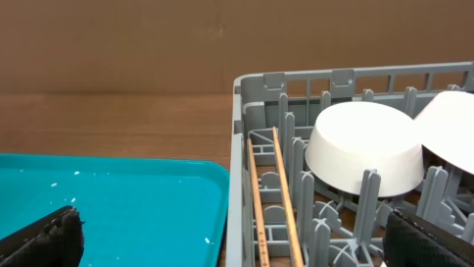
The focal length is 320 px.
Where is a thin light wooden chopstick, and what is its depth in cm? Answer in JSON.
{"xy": [295, 244], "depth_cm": 26.1}
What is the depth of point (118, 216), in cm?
34.9
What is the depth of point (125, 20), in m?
0.606
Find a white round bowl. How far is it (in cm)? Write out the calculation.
Location: (364, 134)
Opposite edges: (307, 149), (420, 149)
Size in pixels = 420 - 307 = 113 px
Physical size ~ 10.3 cm
Distance = focal length * physical size / size in pixels = 320 * 10.3 / 113 = 29.2 cm
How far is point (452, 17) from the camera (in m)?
0.515
